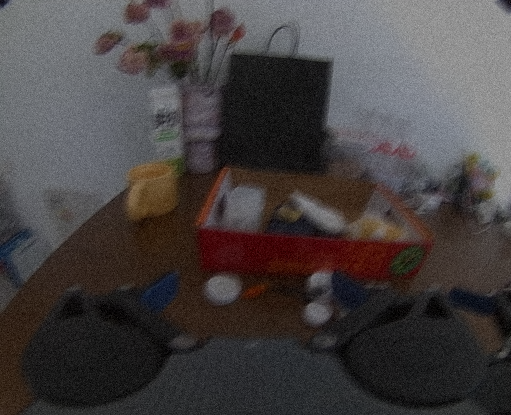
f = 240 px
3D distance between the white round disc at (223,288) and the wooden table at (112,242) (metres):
0.211
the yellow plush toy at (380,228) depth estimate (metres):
0.297
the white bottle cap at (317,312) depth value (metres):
0.243
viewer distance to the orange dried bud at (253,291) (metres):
0.266
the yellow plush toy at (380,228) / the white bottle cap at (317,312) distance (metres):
0.148
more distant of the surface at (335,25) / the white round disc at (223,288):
surface at (335,25)
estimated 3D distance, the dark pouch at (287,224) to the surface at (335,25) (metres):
0.599
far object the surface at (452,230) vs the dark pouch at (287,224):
surface at (452,230)
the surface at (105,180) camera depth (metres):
0.801
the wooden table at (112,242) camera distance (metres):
0.337
